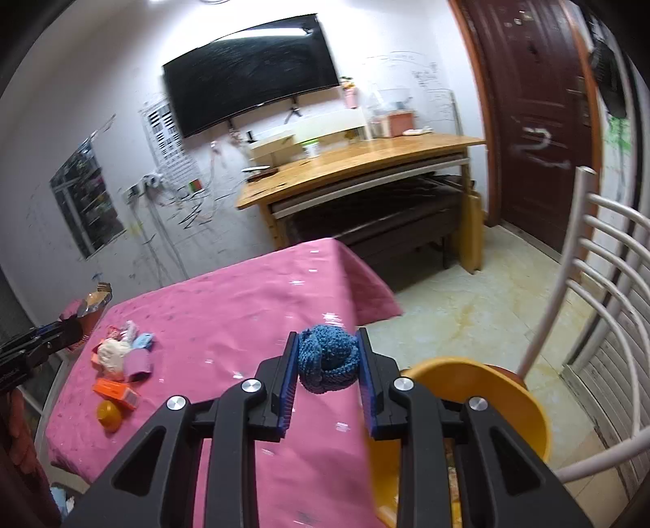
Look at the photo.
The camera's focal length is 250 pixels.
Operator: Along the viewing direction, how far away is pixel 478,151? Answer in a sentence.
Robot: The estimated depth of pixel 478,151 from the camera is 54.9 in.
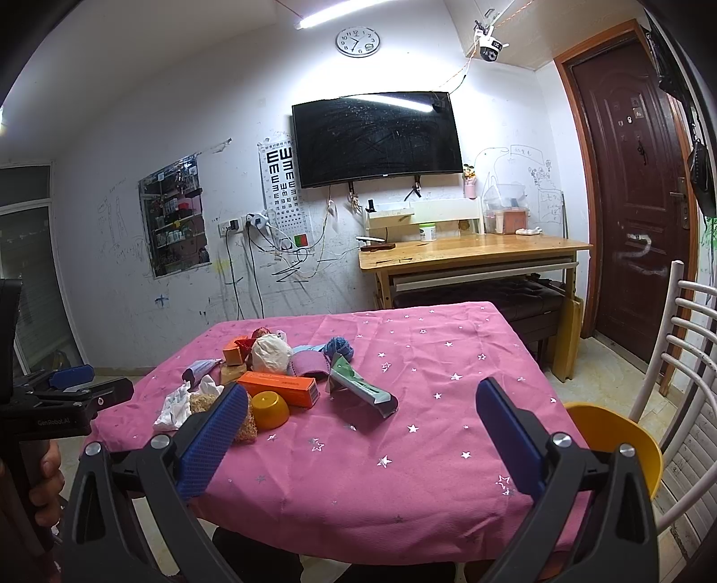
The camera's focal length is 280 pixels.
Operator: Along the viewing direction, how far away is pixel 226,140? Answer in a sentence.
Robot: The estimated depth of pixel 226,140 from the camera is 55.2 in.
